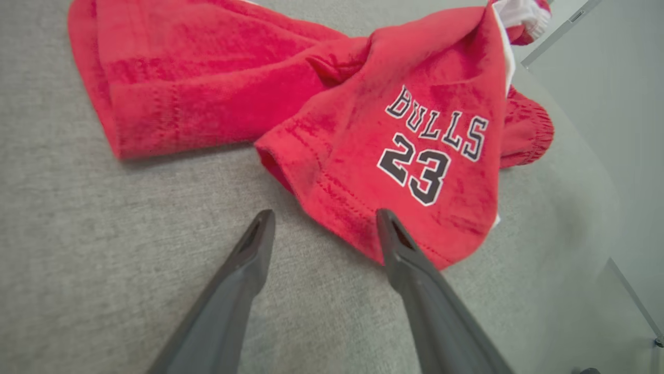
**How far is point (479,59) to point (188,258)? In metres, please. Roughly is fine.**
~0.20 m

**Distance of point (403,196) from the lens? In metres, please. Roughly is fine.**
~0.12 m

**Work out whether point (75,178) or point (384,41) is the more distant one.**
point (384,41)

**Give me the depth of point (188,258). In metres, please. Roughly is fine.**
~0.09 m

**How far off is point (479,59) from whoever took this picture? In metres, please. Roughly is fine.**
~0.16 m

